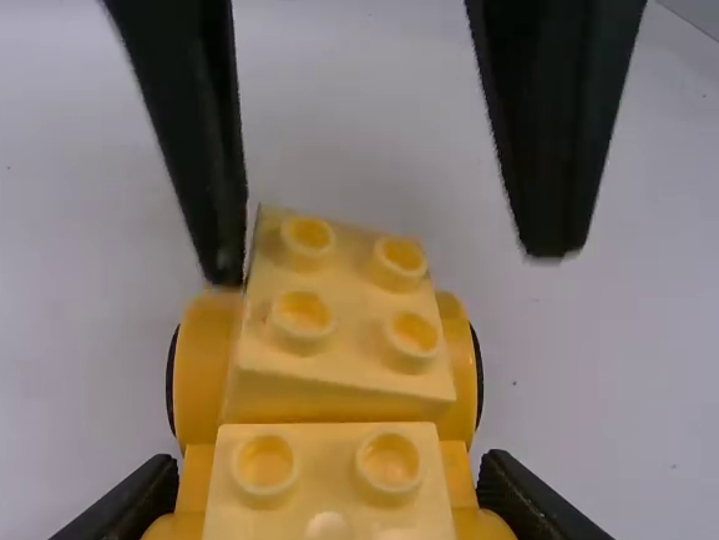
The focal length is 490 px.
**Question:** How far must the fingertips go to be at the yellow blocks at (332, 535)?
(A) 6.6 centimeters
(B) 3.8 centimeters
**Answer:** (B)

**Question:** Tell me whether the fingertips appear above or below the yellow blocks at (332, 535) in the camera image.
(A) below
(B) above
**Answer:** (B)

